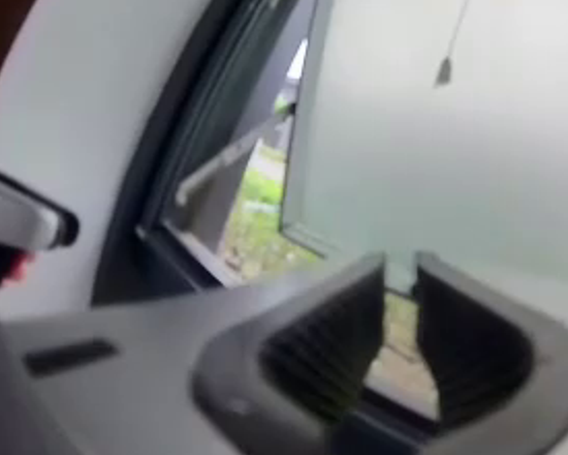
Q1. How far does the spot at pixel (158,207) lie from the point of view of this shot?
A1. It's about 0.550 m away.

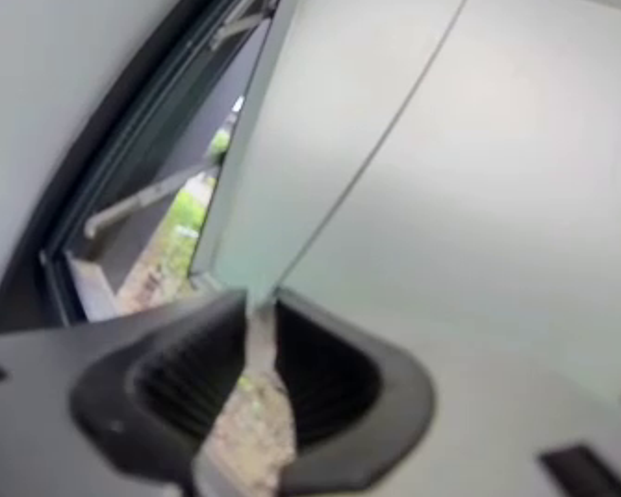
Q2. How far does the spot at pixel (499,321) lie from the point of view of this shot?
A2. It's about 0.373 m away.

